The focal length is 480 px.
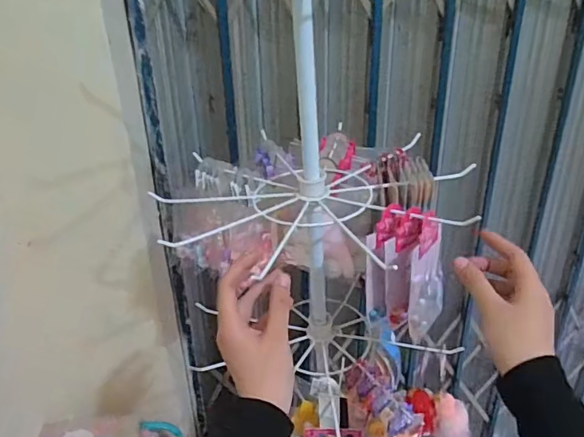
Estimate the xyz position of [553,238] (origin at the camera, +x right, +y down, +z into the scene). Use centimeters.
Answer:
(68.8, 5.1, 126.6)

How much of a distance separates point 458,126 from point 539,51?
0.747 ft

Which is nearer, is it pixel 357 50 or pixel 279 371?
pixel 279 371

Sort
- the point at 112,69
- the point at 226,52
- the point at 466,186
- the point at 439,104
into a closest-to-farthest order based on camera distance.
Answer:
the point at 112,69
the point at 226,52
the point at 439,104
the point at 466,186

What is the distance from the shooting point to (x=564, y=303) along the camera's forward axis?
1353 millimetres

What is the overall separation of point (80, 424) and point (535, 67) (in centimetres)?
126.3

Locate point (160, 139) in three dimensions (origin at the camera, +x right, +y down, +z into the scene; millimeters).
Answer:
(-255, -153, 936)

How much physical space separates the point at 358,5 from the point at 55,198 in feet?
2.199

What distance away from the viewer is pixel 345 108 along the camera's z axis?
104.5 centimetres

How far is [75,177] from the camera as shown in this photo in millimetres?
868

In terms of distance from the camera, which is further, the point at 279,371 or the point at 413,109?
the point at 413,109

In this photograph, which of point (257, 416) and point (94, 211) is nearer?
point (257, 416)

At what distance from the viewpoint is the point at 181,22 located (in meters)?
0.941

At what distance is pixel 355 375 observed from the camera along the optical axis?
647mm

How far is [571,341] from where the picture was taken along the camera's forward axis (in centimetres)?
141.8

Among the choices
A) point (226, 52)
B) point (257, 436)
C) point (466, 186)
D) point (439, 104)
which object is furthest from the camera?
point (466, 186)

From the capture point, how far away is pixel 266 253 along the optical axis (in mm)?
677

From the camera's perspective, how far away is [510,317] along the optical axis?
1.282 ft

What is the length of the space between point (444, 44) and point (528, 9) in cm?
24.7

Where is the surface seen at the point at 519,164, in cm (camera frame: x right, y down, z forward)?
(55.3, -13.1, 116.8)

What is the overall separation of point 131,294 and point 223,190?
416 mm

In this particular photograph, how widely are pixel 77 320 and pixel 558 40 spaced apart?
114.6 centimetres

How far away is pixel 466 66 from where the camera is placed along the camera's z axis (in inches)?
41.77
